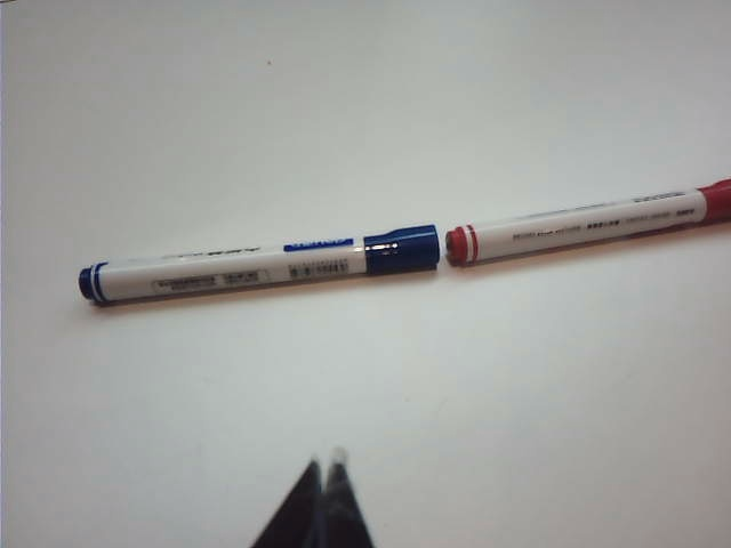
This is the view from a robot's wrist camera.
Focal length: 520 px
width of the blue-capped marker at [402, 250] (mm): 15
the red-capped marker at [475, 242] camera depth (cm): 21
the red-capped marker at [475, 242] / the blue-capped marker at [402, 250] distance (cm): 3
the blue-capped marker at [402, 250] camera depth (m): 0.21
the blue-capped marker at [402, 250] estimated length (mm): 142
